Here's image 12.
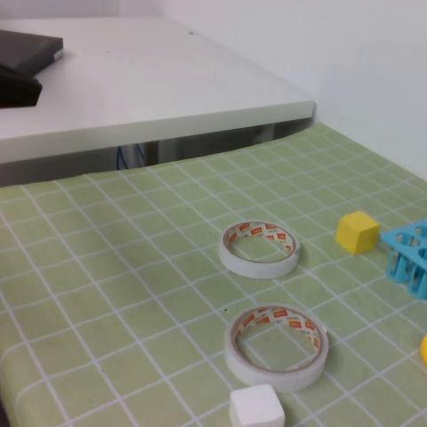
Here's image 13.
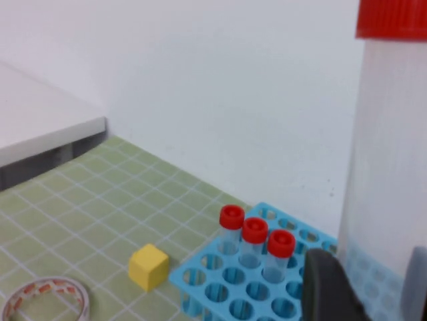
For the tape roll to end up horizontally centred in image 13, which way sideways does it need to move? Right.
